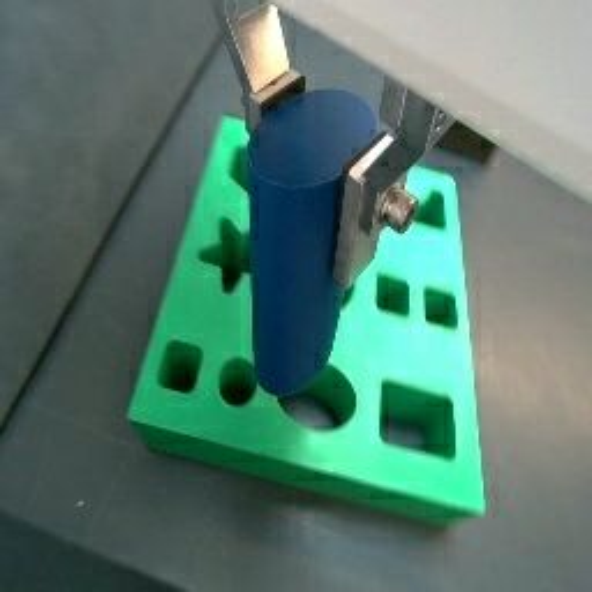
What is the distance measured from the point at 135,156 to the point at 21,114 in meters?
0.106

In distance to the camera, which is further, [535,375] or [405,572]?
[535,375]

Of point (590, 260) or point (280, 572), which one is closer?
point (280, 572)

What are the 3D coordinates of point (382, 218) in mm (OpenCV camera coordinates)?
(28, -18, 110)

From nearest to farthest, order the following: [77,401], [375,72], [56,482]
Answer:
[56,482], [77,401], [375,72]

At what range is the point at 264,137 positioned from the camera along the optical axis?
0.406 feet

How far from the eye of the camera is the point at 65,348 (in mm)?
292

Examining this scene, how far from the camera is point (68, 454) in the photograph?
260 mm

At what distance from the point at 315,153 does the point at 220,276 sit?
0.563ft

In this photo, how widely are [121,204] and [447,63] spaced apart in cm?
35.3

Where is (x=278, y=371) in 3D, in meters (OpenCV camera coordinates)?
(-0.005, 0.026, 0.174)

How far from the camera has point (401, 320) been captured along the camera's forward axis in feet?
0.913

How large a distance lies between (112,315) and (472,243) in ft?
1.184

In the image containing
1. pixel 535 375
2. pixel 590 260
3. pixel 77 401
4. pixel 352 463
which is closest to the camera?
pixel 352 463

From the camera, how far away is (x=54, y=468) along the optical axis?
0.837 ft

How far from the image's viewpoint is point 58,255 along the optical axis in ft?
0.991

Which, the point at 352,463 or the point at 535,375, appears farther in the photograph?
the point at 535,375

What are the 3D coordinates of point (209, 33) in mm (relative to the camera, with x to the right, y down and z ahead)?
(-108, -270, 487)

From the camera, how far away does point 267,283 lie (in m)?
0.147

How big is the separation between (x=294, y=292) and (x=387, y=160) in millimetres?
53

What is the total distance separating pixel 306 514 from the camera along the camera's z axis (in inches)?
10.27

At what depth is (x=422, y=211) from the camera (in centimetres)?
35.4

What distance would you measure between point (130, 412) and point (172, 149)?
247 mm
